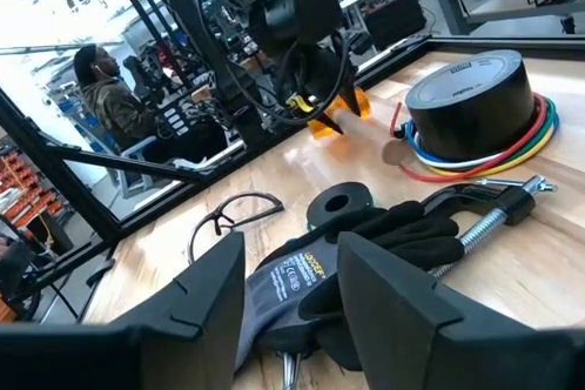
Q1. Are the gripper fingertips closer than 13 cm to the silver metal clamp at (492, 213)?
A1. no

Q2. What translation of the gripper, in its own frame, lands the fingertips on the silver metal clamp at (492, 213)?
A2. 17.0 cm right, then 6.5 cm down, then 16.6 cm forward

